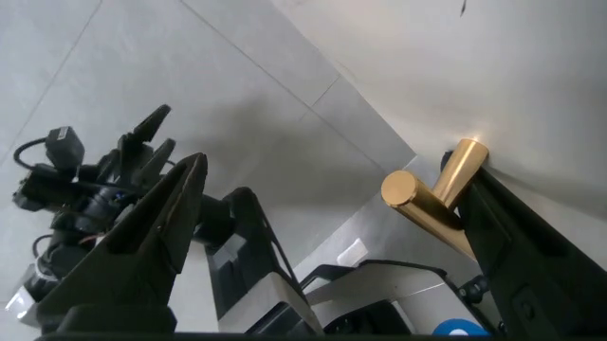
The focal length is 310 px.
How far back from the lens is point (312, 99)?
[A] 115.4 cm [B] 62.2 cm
B
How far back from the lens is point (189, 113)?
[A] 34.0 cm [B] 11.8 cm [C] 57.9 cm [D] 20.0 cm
C
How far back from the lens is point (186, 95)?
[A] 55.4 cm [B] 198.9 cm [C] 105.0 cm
A
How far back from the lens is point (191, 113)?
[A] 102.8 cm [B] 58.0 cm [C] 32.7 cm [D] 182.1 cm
B
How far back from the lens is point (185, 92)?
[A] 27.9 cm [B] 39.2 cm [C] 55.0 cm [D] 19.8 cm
C
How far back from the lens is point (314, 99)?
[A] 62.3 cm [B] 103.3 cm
A
